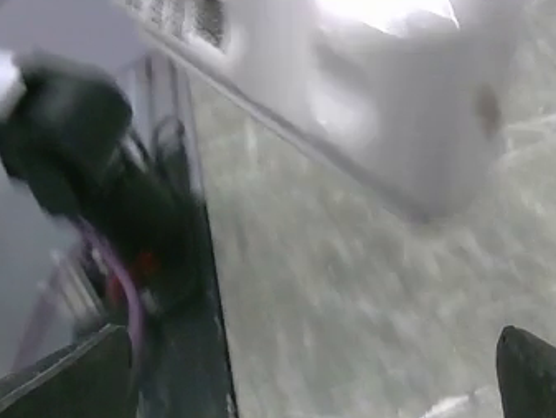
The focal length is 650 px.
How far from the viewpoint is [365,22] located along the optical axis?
0.10m

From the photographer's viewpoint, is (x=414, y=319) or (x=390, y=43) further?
(x=414, y=319)

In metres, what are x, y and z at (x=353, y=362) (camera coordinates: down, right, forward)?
(0.085, 0.042, 0.354)

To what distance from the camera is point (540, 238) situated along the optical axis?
1.120ft

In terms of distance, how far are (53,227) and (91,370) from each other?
1.748ft

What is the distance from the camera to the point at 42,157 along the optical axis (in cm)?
43.5

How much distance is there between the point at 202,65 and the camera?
0.491 ft

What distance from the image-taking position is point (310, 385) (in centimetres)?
36.1

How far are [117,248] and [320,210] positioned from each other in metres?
0.16

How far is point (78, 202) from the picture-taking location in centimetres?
45.9

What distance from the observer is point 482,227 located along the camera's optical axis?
1.201 feet

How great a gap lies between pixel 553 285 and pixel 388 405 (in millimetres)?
105

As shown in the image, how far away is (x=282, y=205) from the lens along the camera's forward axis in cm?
47.5

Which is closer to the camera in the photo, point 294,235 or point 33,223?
point 294,235

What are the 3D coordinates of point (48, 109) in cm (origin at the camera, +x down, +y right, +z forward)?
(-6.2, -14.4, 43.0)

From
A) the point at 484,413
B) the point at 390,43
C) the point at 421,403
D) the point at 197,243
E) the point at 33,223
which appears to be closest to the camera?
the point at 390,43

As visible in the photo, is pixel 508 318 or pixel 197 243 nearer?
pixel 508 318

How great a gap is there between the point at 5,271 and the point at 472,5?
24.06 inches

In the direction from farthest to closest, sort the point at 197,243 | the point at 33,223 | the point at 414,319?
the point at 33,223 > the point at 197,243 > the point at 414,319

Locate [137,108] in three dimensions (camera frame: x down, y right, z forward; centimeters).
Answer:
(-10.3, -14.4, 69.7)

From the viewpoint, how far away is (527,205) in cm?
35.9

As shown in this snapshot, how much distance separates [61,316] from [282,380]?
9.24 inches

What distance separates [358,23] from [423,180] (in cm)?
2.7
